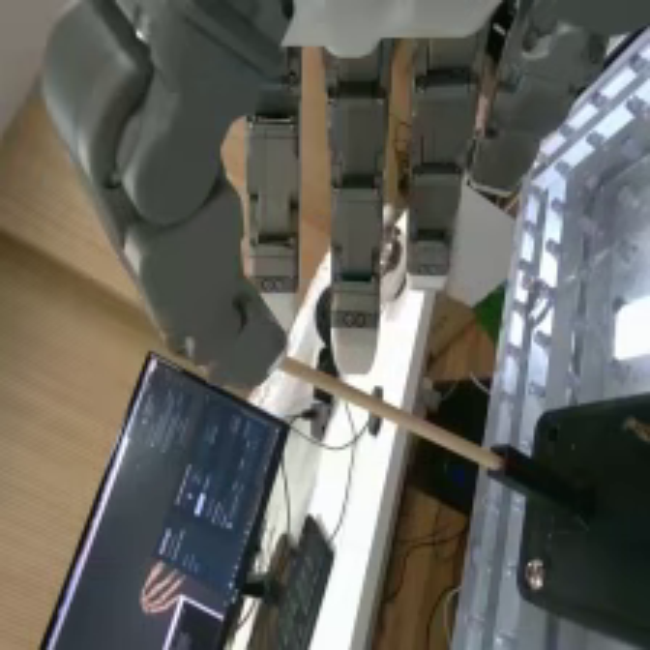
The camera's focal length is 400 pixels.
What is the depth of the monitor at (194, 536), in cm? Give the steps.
True size ≈ 32.6 cm
Opposite edges: (98, 501), (253, 558)
Size in pixels = √((253 - 98)² + (558 - 501)²) = 165 px
Depth = focal length × true size / size in pixels = 400 × 32.6 / 165 = 79.0 cm
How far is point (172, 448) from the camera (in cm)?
82.6
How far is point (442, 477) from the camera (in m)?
0.864
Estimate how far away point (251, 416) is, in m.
0.851
